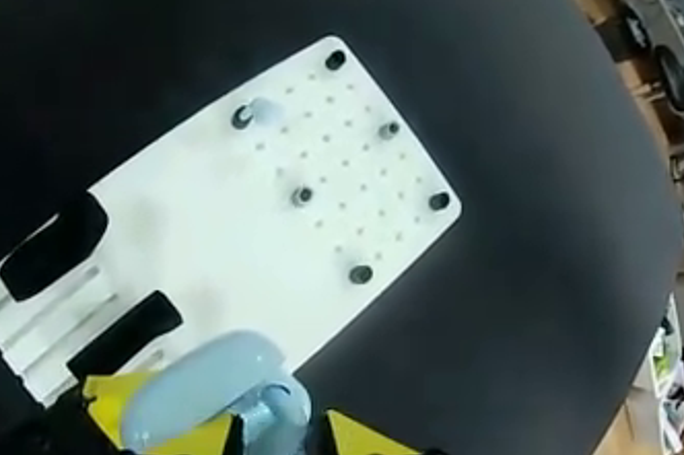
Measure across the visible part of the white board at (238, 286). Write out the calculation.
True size: about 15.6 cm
Edge pixels: (142, 152), (296, 366)
Size in pixels = sqrt((296 - 142)^2 + (366 - 152)^2) = 264 px
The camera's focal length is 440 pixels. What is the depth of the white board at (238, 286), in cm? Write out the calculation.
Distance = focal length * true size / size in pixels = 440 * 15.6 / 264 = 26.0 cm
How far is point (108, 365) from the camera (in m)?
0.203
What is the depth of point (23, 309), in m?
0.210
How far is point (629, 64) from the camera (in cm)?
179.9
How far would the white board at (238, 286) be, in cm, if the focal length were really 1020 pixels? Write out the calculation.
Distance = focal length * true size / size in pixels = 1020 * 15.6 / 264 = 60.3 cm
